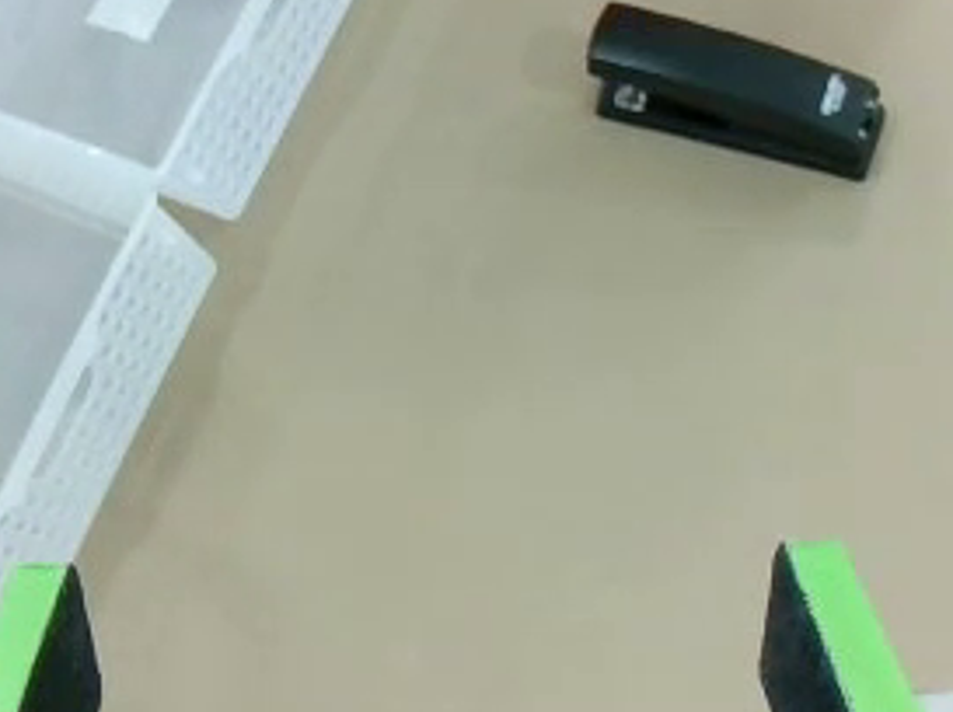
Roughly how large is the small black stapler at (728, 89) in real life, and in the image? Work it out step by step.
Real size ≈ 11.8 cm
Endpoints: (588, 54), (882, 128)
Size in the image = √((882 − 588)² + (128 − 54)²) = 303 px
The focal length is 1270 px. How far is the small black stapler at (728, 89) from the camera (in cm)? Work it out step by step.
Depth = focal length × real size / size in the image = 1270 × 11.8 / 303 = 49.5 cm
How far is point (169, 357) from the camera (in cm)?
57.4
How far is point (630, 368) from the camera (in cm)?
48.9
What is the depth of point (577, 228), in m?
0.52
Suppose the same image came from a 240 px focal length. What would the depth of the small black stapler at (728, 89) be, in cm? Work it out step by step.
Depth = focal length × real size / size in the image = 240 × 11.8 / 303 = 9.3 cm
